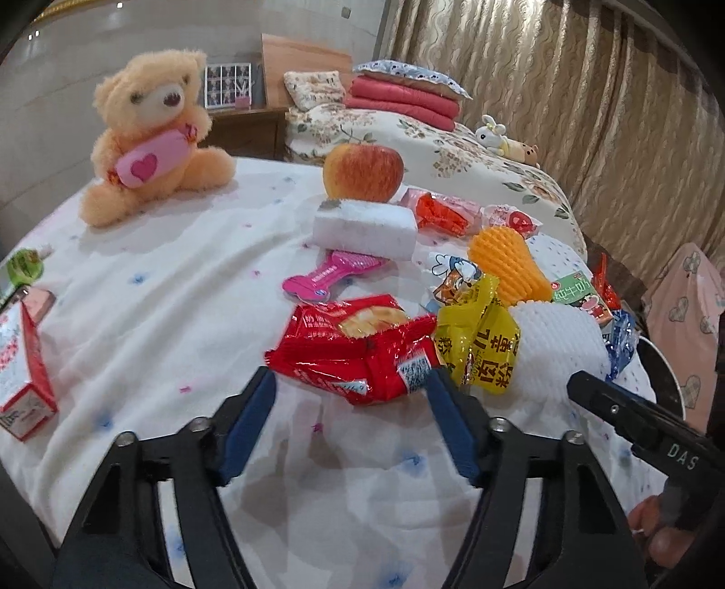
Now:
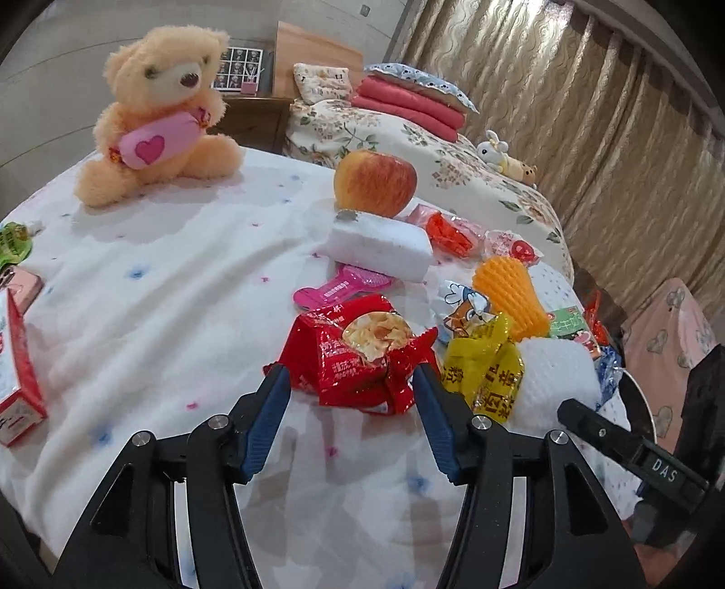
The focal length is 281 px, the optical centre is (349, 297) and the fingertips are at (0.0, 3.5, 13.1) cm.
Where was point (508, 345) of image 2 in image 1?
[497, 307]
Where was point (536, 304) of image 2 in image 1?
[535, 270]
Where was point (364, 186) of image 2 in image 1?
[350, 176]
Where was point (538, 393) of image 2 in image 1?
[541, 360]
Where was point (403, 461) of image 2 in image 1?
[398, 441]
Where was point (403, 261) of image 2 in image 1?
[388, 239]
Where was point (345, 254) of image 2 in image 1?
[330, 240]
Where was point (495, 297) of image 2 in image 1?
[489, 267]
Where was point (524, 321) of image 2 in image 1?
[523, 289]
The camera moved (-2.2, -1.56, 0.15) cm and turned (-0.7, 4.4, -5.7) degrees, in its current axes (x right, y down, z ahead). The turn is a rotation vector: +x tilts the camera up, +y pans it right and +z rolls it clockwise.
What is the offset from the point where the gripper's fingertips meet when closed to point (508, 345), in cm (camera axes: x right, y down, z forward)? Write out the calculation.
In image 1: (497, 307)
Lens distortion: too large to triangulate
Estimated depth: about 13.6 cm
Right of the camera: about 8.9 cm
Down from the camera: about 2.6 cm
Offset = (right, down, depth) - fingertips = (8.9, 2.6, 13.6) - (0.0, 3.5, 13.1) = (8.9, -0.9, 0.5) cm
If I closed now, would that point be between the fingertips? no
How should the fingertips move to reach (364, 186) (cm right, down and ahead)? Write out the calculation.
In image 1: (350, 176)
Lens distortion: small
With the camera's turn undone = (350, 176) rotated by (0.7, -4.4, 5.7) degrees = (341, 171)
Disparity in x = 341 - 364 = -23 px
Pixels from centre = 341 - 349 = -8 px
Depth = (focal length * move right - pixels from centre * move ahead) / disparity = (281 * (-2.2) - (-8) * 0.15) / (-23) = (-618.2 - (-1.2)) / (-23) = -617 / (-23) = 26.8 cm
Right of the camera: about 1.6 cm
Down from the camera: about -11.3 cm
Offset = (right, down, depth) - fingertips = (1.6, -11.3, 26.8) - (0.0, 3.5, 13.1) = (1.6, -14.8, 13.7) cm
If I closed now, would that point be between the fingertips? no
